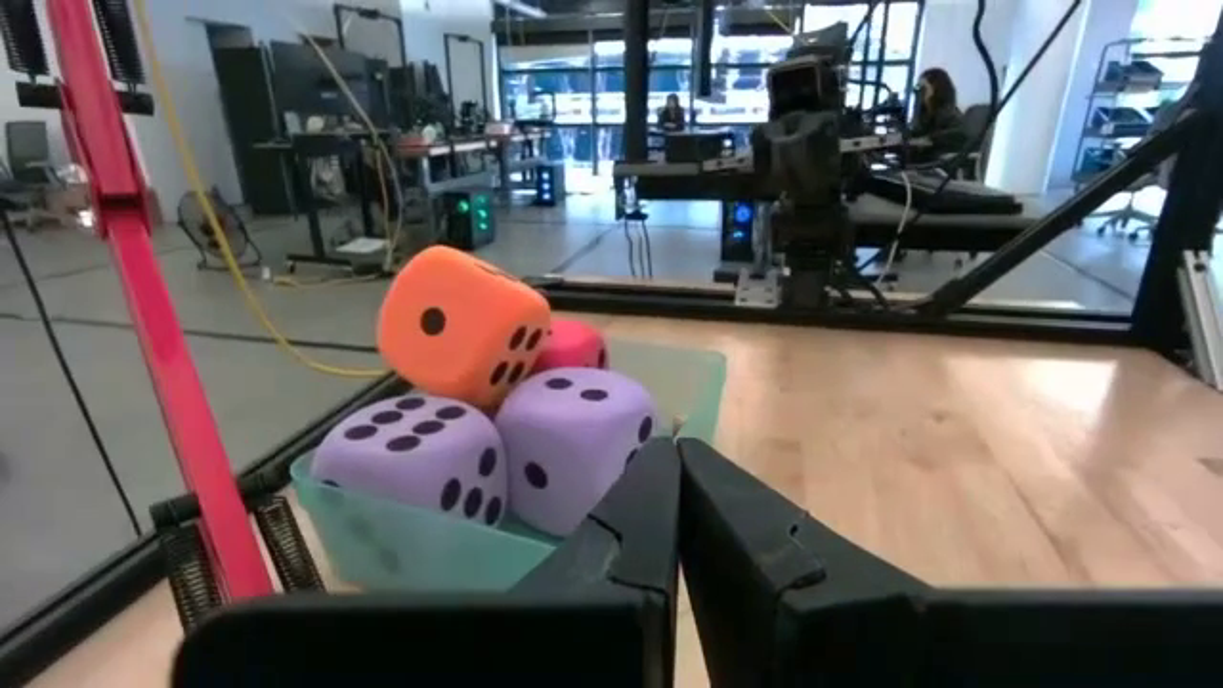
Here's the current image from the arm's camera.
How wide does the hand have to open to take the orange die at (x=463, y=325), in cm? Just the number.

10.3

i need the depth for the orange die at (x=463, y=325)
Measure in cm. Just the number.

35.7

